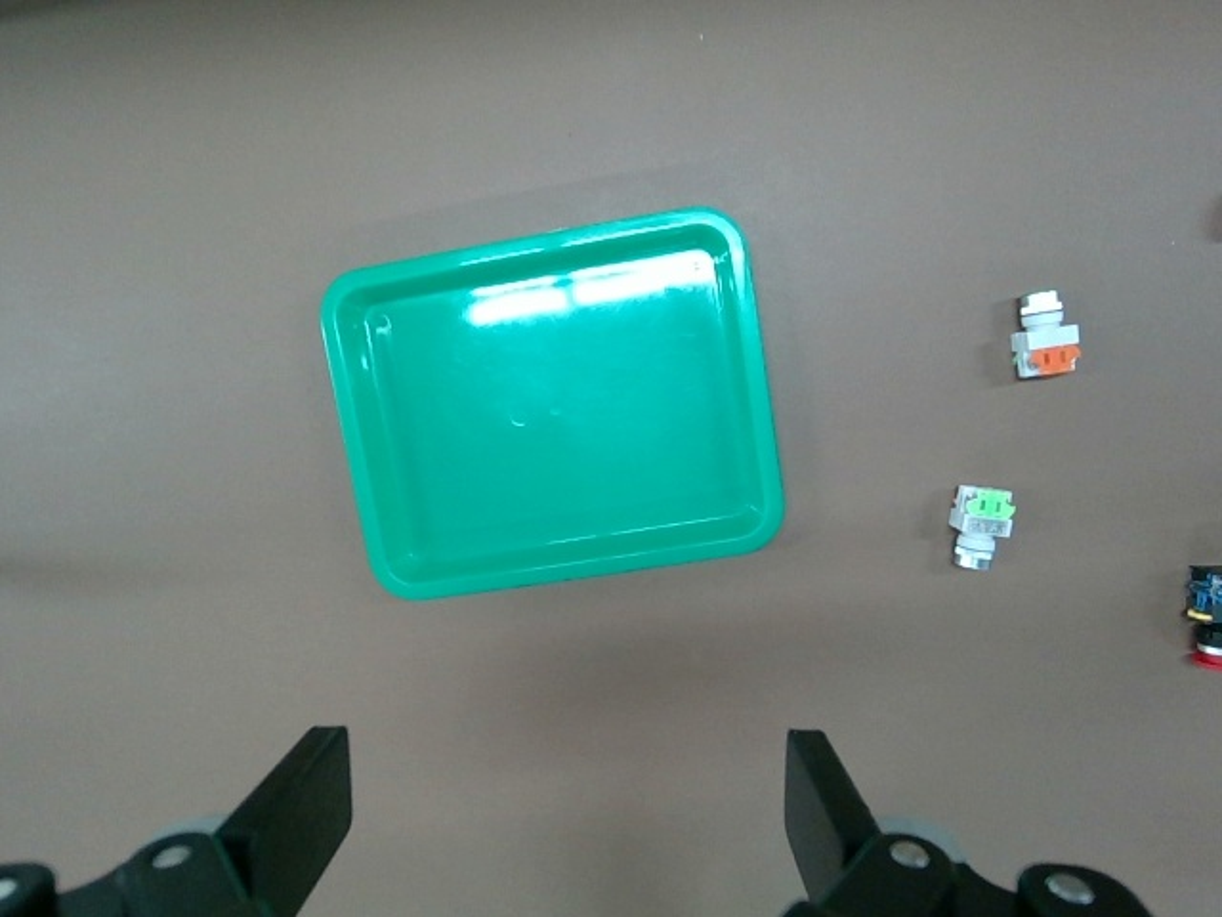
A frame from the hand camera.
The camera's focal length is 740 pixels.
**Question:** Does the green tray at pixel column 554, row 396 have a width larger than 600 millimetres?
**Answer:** Nope

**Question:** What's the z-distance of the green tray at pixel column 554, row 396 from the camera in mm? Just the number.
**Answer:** 596

